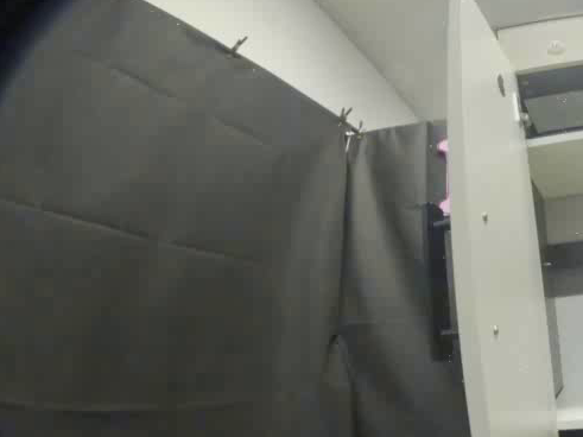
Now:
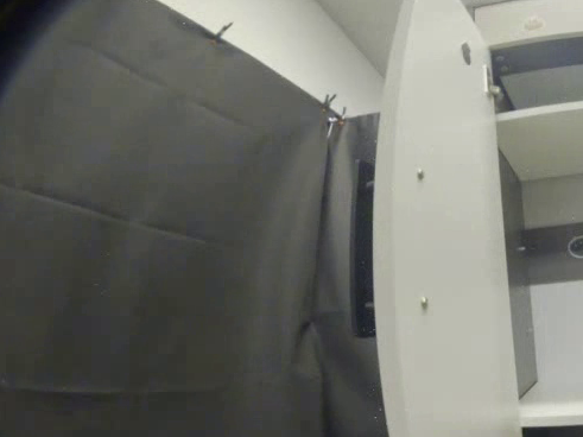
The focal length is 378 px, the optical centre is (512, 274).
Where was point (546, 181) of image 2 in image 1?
[567, 198]
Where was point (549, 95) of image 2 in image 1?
[570, 118]
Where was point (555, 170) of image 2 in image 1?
[575, 188]
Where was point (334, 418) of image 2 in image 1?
[362, 426]
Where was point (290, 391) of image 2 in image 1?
[320, 401]
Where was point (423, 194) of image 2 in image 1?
[489, 235]
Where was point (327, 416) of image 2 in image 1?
[355, 424]
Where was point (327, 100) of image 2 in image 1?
[343, 114]
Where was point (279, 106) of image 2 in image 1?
[298, 122]
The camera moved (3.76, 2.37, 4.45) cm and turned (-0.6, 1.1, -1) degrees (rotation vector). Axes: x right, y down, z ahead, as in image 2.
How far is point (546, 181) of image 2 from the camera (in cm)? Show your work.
Same point in image 1: (567, 198)
Lens distortion: too large to triangulate
Depth ≈ 77.8 cm
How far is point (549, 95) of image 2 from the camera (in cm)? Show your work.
Same point in image 1: (570, 118)
Lens distortion: too large to triangulate
Depth ≈ 68.0 cm
